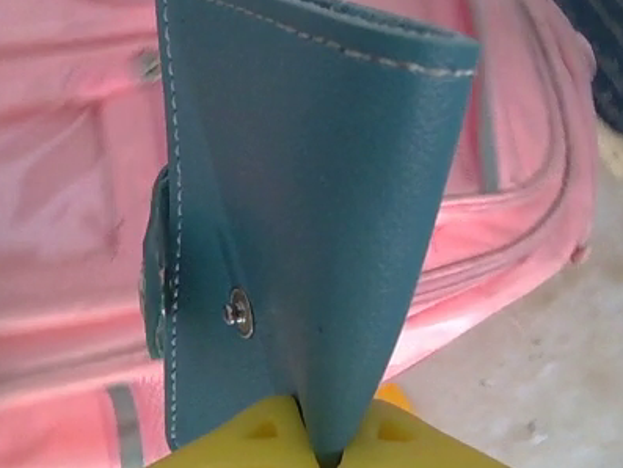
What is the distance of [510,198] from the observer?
0.283 meters

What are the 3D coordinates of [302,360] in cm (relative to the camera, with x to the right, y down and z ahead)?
(-0.1, 1.6, 8.0)

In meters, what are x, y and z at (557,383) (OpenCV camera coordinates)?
(0.155, 0.094, 0.387)

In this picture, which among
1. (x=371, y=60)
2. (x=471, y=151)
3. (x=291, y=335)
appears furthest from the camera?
(x=471, y=151)

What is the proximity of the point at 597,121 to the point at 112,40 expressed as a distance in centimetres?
34.5

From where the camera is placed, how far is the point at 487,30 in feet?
0.971

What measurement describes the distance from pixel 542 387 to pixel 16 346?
0.301 metres

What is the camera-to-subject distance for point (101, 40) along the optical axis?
0.889 ft

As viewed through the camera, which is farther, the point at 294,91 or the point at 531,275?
the point at 531,275

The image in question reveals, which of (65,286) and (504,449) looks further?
(504,449)

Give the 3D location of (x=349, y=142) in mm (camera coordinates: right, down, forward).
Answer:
(4, -10, 64)

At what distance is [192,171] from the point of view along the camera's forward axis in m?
0.112

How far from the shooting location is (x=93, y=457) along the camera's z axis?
26.3 centimetres

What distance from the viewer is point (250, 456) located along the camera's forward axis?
7.0 centimetres

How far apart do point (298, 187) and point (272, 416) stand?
0.029 meters

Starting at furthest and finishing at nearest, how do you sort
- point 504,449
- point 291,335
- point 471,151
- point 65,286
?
point 504,449 → point 471,151 → point 65,286 → point 291,335

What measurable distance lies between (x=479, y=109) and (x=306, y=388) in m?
0.233

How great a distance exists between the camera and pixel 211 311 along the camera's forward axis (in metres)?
0.116

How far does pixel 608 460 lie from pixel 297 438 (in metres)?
0.372

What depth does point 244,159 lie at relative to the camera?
0.291 feet

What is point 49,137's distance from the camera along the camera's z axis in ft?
0.850

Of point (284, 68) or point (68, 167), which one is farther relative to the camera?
point (68, 167)

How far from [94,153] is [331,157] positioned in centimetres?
21.3
